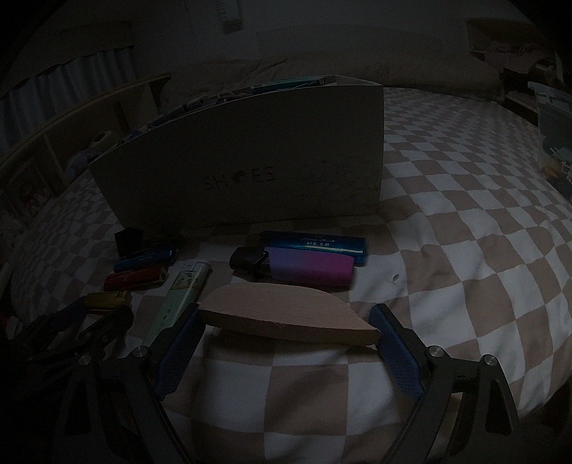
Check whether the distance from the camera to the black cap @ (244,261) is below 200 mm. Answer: yes
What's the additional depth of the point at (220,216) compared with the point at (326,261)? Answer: 71 mm
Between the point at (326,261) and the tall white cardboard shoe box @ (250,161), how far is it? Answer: 95 mm
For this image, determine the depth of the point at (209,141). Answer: 149 mm
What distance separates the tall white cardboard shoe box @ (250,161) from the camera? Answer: 161 mm
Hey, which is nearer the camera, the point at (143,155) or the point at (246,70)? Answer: the point at (143,155)
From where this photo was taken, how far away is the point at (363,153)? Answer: 151 mm
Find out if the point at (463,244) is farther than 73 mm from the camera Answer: yes
